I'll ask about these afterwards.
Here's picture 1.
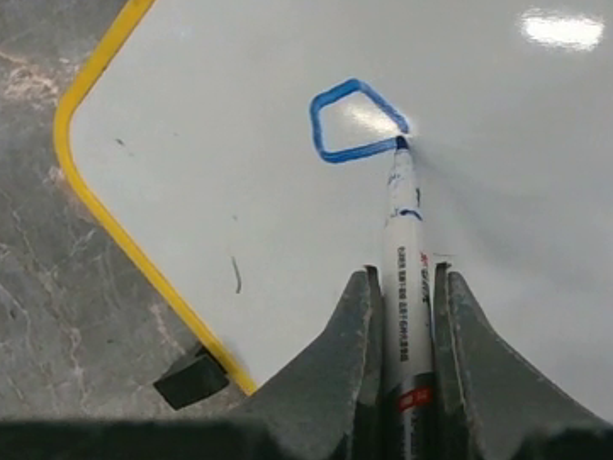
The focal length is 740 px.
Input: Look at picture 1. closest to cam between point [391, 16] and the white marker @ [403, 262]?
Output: the white marker @ [403, 262]
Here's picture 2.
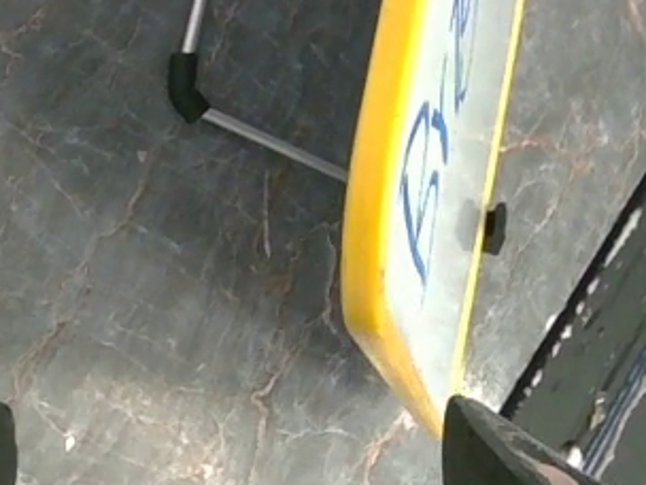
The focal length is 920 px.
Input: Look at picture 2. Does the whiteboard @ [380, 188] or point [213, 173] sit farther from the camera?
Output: point [213, 173]
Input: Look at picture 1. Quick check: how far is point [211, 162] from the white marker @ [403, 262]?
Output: about 4.0 inches
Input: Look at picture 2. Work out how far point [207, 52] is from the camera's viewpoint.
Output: about 14.0 inches
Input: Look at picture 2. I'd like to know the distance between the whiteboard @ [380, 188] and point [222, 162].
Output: about 9.0 inches
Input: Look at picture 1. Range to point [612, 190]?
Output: about 6.7 inches
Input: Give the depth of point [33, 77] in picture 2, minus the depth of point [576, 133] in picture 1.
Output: 5.6 inches
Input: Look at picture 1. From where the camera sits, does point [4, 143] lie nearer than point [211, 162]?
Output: nope
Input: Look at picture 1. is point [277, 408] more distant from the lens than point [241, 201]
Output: nope
